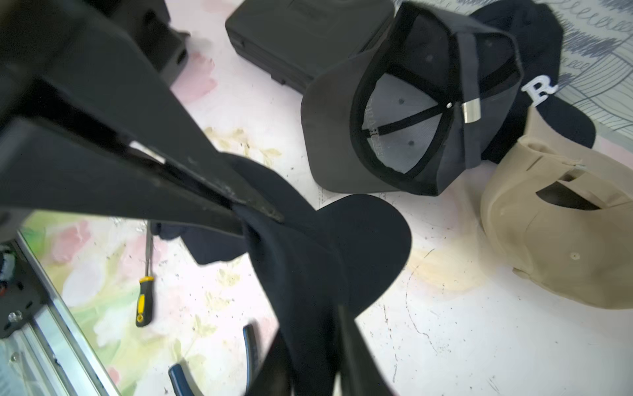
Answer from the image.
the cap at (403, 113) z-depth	36.0 cm
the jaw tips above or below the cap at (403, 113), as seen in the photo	below
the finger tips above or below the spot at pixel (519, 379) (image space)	above
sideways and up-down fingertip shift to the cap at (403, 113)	right by 14.3 cm, then up by 3.6 cm
